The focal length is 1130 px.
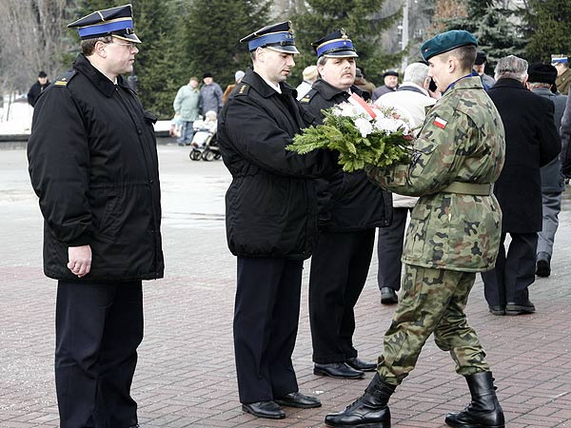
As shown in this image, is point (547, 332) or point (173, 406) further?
point (547, 332)

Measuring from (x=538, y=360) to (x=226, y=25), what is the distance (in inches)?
1200

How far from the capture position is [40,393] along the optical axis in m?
6.61

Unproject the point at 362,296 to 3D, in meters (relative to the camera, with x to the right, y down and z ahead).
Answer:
(0.66, 0.71, 9.71)

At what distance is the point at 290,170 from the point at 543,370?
7.86ft

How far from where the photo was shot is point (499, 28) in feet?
92.3

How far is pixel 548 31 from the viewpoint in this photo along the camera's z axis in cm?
2800

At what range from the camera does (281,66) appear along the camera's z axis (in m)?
6.13

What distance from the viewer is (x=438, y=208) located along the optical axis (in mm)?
5570

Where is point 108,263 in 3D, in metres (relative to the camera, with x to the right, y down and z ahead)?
(-0.83, 0.23, 5.29)

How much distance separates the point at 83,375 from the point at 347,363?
224 cm

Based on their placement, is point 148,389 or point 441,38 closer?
point 441,38

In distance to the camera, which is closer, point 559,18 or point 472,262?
point 472,262

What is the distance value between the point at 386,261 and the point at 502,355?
1961mm

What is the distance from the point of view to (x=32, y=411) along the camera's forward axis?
6.22 m

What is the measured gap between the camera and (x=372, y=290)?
9984mm

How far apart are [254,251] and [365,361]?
166cm

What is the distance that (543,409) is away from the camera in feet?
20.3

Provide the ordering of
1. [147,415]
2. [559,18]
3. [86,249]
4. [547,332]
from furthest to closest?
[559,18] → [547,332] → [147,415] → [86,249]

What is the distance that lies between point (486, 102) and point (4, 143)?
28.2 meters

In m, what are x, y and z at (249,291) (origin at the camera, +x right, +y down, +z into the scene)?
(-0.19, 0.42, 6.14)

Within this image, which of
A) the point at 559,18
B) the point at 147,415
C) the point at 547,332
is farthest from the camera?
the point at 559,18

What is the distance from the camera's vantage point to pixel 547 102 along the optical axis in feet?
29.2
